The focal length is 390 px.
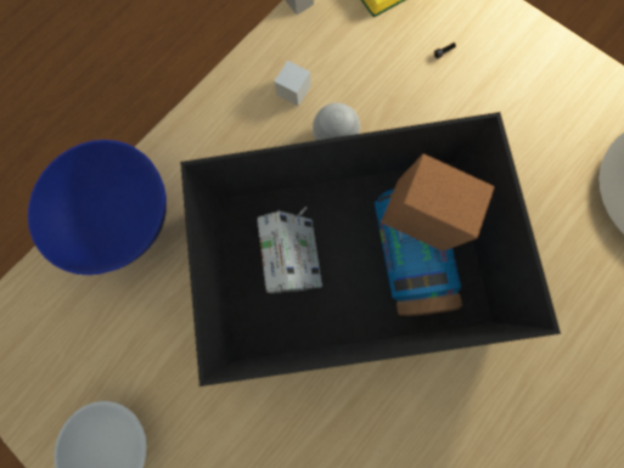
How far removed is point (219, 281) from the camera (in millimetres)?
419

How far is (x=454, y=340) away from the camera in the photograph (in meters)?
0.340

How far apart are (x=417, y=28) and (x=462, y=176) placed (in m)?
0.285

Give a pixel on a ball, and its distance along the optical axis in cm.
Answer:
[335, 122], 42.7 cm

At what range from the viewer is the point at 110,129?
1233mm

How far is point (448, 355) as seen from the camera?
434mm

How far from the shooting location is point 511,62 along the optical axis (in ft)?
1.625

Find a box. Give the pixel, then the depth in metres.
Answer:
(438,204), 0.322 metres

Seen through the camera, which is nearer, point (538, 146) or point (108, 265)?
point (108, 265)

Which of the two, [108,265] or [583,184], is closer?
[108,265]

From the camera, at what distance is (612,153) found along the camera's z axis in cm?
45.5

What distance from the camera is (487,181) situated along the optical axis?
0.395m

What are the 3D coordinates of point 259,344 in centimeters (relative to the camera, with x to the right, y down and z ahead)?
(-6.0, 12.5, 43.9)

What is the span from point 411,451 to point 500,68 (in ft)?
1.541

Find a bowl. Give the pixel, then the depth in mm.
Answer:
(97, 208), 471 mm

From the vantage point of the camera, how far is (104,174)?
0.465 meters

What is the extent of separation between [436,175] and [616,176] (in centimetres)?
27.9

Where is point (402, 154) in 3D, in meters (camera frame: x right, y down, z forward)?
(0.097, -0.086, 0.418)

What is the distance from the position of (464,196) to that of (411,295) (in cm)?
11.3
